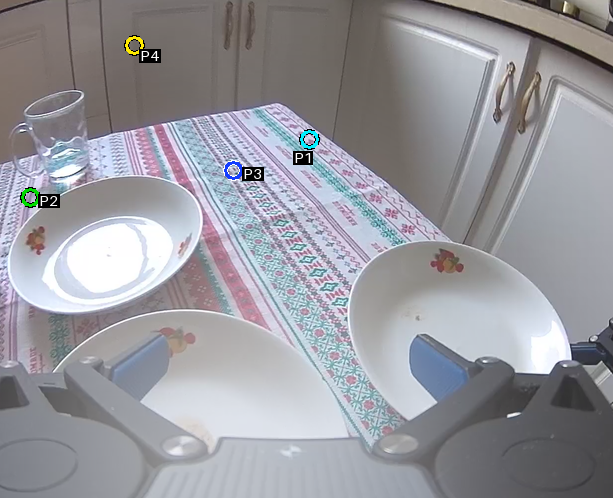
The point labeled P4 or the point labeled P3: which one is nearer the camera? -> The point labeled P3.
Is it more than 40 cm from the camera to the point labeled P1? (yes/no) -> Yes.
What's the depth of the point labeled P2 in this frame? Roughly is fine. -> Around 36 cm.
